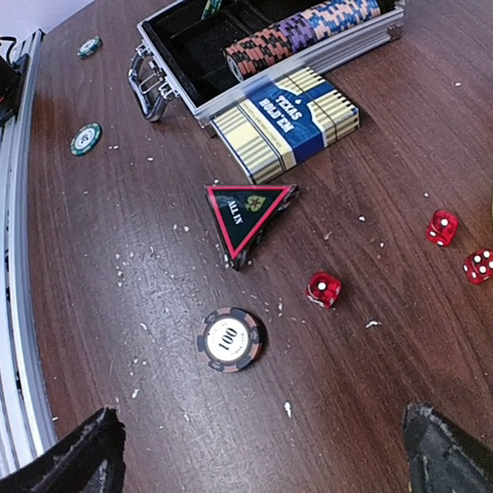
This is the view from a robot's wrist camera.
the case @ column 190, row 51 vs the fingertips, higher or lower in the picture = higher
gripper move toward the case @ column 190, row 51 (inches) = 2.9 to the left; 5.6 up; 12.3 forward
